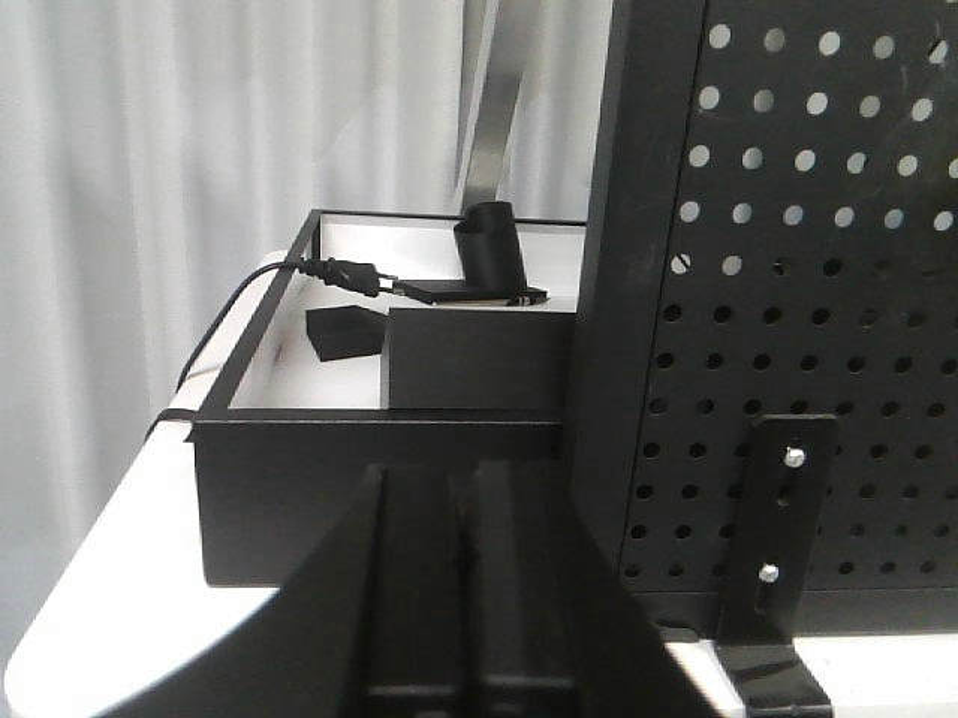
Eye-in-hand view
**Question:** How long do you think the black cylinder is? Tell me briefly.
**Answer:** Probably 2.9 in.

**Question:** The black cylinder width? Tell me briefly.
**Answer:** 2.0 in wide.

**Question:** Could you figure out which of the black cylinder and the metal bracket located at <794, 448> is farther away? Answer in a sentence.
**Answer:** It would be the black cylinder.

